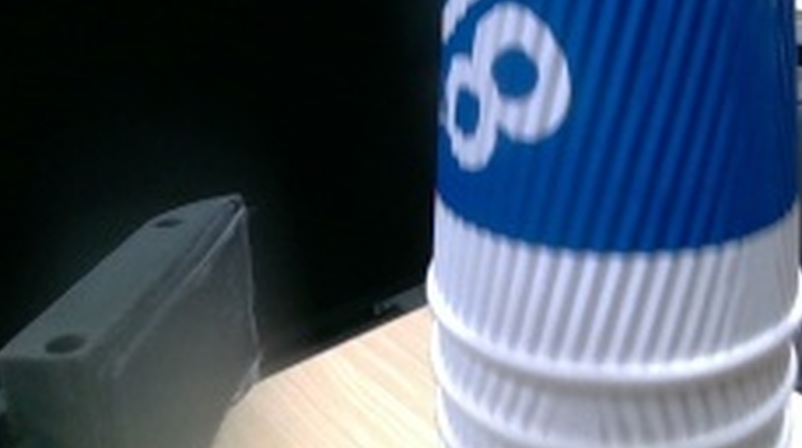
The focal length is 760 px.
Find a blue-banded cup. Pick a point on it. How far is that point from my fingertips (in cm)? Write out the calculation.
Where the fingertips would meet: at (538, 232), depth ≈ 11.2 cm
Blue-banded cup: at (614, 85), depth ≈ 12.1 cm
Ahead = object depth - fingertip depth = 12.1 - 11.2 = 0.9 cm
Right of the fingertips ≈ 1.3 cm
Down from the fingertips ≈ -2.3 cm
Distance = √(ahead² + right² + down²) = √(0.9² + 1.3² + (-2.3)²) = 2.8 cm
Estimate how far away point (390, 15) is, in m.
1.49
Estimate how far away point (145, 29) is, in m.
1.20
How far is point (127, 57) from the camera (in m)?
1.19
